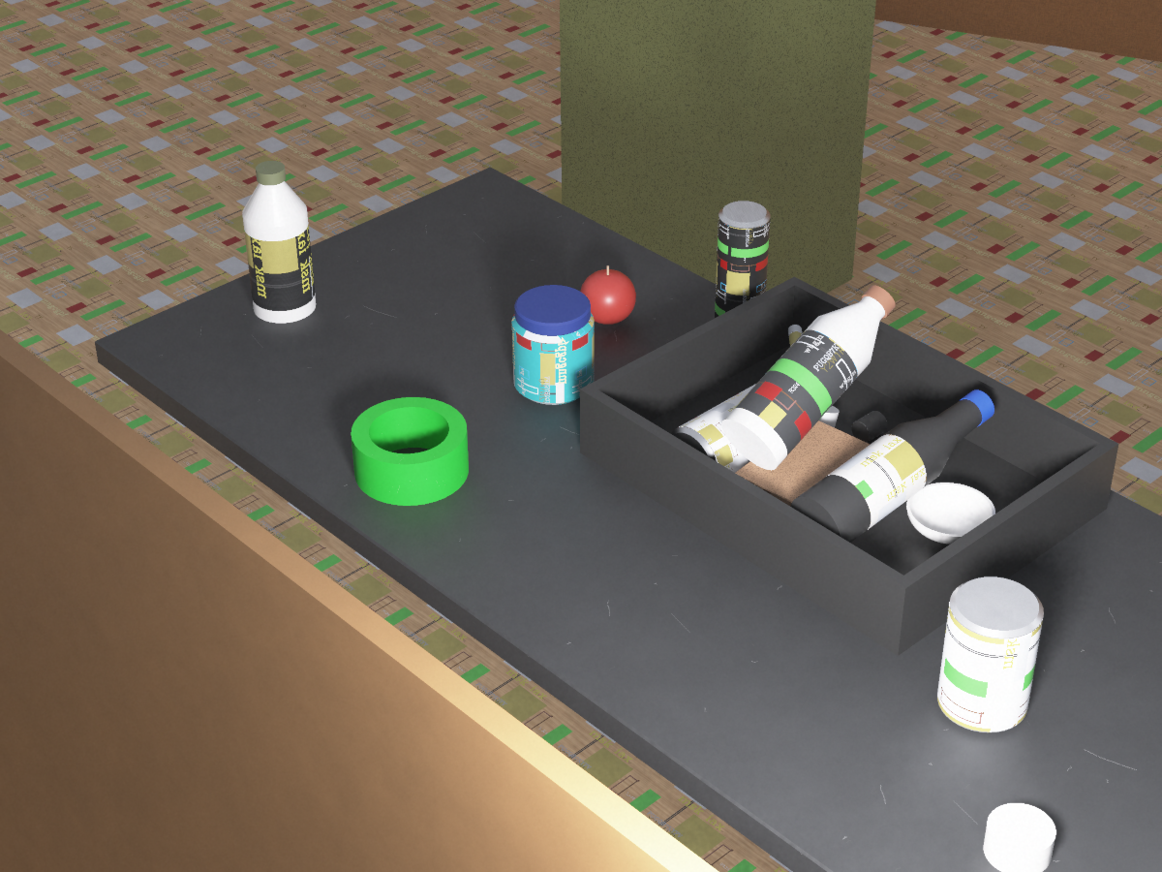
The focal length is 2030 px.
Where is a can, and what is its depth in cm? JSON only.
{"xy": [741, 254], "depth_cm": 208.2}
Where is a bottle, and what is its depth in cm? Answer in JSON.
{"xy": [807, 381], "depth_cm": 184.6}
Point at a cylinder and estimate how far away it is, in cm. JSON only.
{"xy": [1019, 838], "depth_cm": 152.8}
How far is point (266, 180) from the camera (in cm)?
208.4
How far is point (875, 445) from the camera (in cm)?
182.8
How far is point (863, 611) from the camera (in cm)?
174.3
